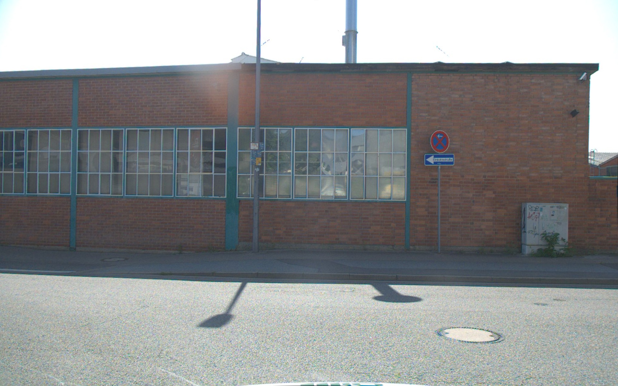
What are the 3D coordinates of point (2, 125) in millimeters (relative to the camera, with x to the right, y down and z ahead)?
(-9917, -1952, 16548)

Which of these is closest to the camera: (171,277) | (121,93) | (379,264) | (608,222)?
(171,277)

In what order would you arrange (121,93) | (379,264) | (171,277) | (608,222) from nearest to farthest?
(171,277) < (379,264) < (608,222) < (121,93)

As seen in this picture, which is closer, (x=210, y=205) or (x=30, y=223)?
(x=210, y=205)

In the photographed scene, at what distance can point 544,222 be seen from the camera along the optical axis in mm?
14144

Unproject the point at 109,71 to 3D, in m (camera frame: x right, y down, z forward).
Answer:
(-6.15, -3.39, 15.67)

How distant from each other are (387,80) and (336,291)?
734 centimetres

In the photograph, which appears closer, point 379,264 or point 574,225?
point 379,264

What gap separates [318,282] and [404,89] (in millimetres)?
6652

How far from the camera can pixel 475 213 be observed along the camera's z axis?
14668 millimetres

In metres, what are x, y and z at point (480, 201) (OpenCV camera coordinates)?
(4.71, 0.30, 14.66)

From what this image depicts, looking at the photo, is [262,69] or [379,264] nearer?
[379,264]

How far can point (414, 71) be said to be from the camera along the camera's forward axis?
48.3 feet

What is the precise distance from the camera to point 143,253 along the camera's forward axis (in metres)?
15.5

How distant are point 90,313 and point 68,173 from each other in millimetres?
10080

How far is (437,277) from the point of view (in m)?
11.0

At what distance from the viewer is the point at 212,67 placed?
15.0 m

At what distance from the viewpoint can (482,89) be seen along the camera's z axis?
579 inches

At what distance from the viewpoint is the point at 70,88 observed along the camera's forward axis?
1612cm

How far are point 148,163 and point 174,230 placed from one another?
2.19m

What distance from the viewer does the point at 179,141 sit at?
15490mm

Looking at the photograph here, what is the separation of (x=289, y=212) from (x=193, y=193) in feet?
9.94

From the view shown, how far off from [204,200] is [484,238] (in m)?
8.10
